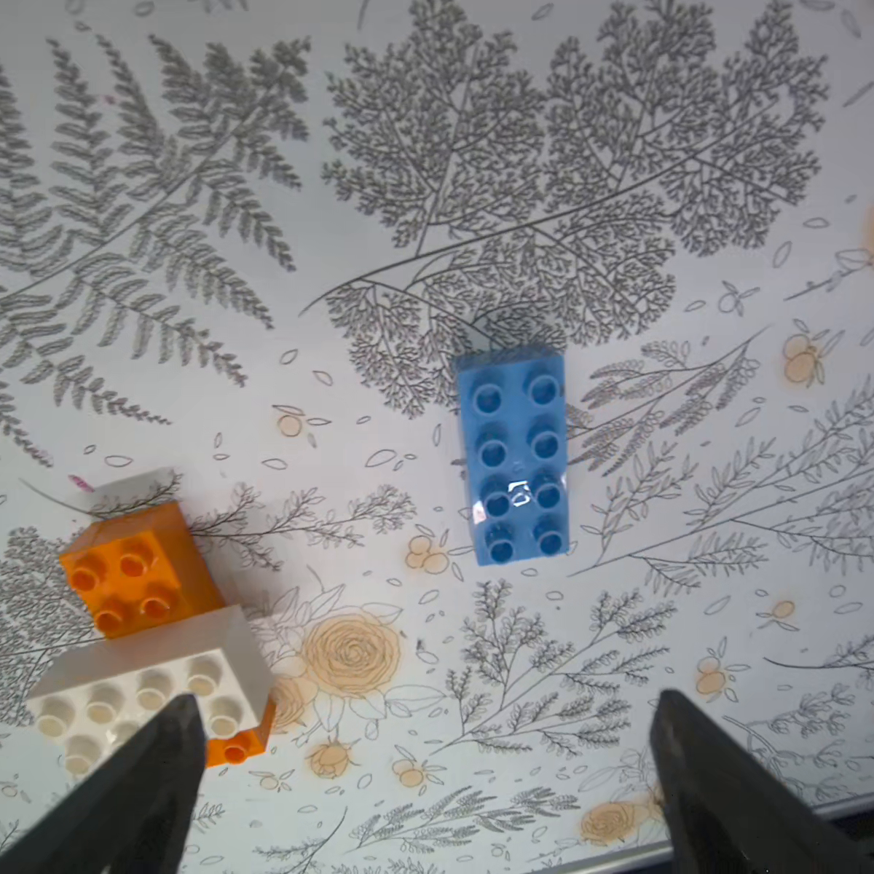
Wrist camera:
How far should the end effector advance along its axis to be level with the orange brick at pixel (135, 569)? Around 0.057 metres to go.
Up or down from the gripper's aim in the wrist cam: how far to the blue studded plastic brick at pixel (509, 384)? Shift 0.038 metres up to line up.
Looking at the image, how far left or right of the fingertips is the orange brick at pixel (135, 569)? Estimate: 0.091 metres left.
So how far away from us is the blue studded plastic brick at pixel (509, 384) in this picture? It's about 0.142 metres away.
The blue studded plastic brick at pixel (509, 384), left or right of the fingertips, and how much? Close to 0.024 metres right.
